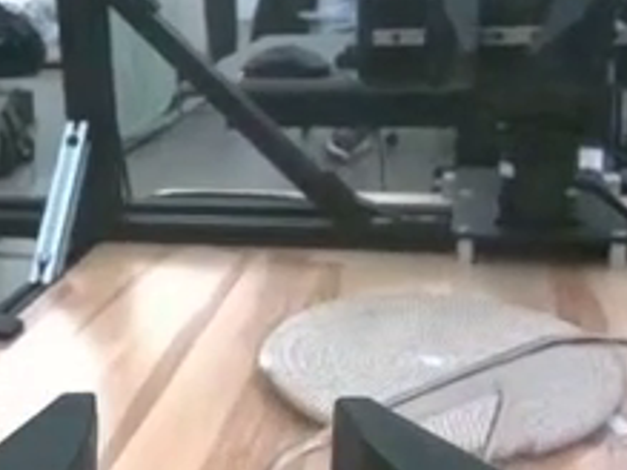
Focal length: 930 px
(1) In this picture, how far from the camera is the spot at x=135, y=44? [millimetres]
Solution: around 787 mm
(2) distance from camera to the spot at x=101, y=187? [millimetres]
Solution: around 796 mm
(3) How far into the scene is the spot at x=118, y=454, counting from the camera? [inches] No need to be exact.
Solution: around 18 in
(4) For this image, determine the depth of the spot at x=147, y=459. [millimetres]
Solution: around 461 mm
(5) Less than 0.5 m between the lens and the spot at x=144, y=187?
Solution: no
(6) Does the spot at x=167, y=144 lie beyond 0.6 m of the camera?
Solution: yes
